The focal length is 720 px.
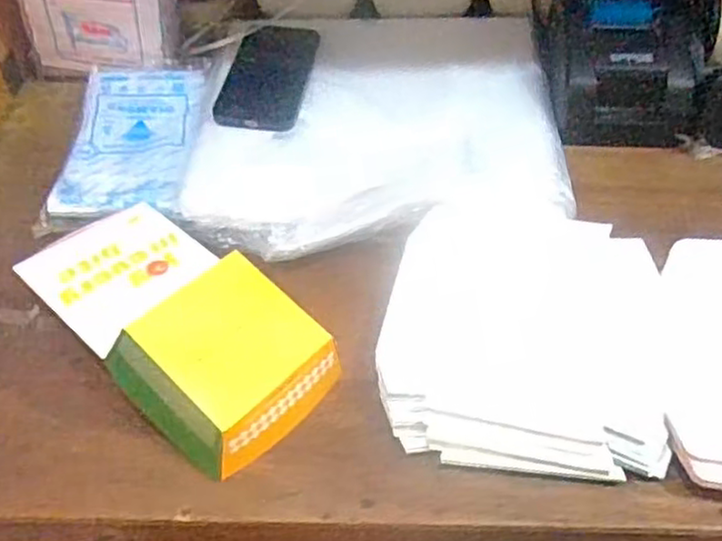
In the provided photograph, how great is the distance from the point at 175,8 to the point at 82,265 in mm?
280

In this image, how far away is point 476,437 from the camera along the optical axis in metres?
0.429

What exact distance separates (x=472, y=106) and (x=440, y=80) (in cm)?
4.5

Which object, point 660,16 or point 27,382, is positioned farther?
point 660,16

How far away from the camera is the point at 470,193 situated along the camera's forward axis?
1.851ft

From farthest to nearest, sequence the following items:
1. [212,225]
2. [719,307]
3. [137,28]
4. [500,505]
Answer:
1. [137,28]
2. [212,225]
3. [719,307]
4. [500,505]

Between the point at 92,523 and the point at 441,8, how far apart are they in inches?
21.09

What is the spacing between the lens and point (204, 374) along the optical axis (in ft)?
1.394

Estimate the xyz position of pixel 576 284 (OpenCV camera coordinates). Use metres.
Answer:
(0.152, 0.010, 0.508)

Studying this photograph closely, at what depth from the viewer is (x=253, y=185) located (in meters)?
0.581

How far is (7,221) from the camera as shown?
0.578 meters

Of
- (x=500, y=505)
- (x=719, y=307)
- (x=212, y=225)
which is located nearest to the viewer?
(x=500, y=505)

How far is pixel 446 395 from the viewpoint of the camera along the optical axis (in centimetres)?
44.0

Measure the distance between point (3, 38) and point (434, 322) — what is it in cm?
47.2

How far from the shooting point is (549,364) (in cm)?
46.5

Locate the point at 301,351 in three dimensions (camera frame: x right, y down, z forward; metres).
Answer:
(-0.036, 0.049, 0.442)

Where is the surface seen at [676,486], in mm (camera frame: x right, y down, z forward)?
(184, 126, 419)

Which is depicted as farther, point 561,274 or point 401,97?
point 401,97

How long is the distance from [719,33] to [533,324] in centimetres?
33.2

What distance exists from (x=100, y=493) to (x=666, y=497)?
335mm

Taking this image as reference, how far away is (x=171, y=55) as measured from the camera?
0.671m

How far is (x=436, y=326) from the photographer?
482 mm

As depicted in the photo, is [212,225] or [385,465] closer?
[385,465]
